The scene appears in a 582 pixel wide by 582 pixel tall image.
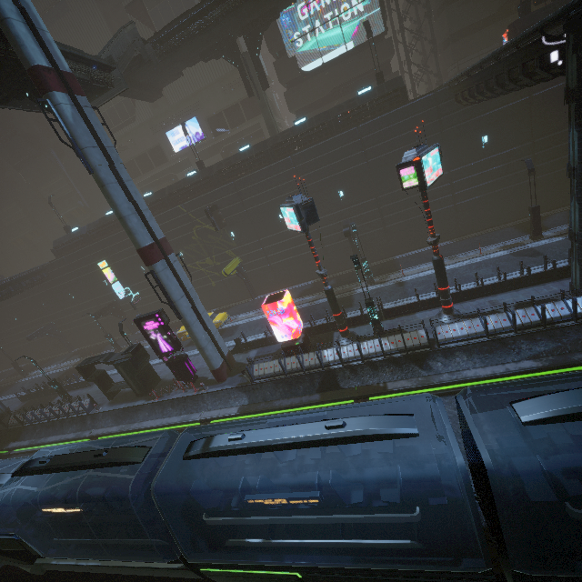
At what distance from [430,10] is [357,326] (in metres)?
32.1

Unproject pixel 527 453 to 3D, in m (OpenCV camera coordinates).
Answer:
(5.52, 3.78, 6.78)

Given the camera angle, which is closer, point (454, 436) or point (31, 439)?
point (454, 436)

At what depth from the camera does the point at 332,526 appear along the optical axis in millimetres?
8242

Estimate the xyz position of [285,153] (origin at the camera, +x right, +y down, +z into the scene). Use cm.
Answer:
(-54, -1252, 2644)

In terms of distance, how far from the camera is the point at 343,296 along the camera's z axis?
24.8 m

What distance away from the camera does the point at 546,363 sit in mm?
12617

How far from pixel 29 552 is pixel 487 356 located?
68.8 feet

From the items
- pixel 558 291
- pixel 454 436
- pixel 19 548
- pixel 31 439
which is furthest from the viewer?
pixel 31 439

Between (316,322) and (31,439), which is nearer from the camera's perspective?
(316,322)

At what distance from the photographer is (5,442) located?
2642 cm

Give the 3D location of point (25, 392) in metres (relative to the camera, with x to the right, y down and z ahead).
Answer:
(-27.97, 10.70, 30.70)

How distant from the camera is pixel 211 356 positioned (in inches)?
761

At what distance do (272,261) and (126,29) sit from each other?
2197cm

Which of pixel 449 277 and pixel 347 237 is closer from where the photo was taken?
pixel 449 277

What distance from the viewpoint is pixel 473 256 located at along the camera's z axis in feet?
73.2

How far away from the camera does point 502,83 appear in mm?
15484

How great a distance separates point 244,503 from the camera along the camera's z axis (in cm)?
767

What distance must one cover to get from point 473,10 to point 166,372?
43.3m

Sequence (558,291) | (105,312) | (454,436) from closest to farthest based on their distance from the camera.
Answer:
1. (454,436)
2. (558,291)
3. (105,312)

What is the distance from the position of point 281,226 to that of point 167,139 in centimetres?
2583

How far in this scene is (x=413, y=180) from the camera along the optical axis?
13.4 metres

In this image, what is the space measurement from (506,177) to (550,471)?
25.1 m
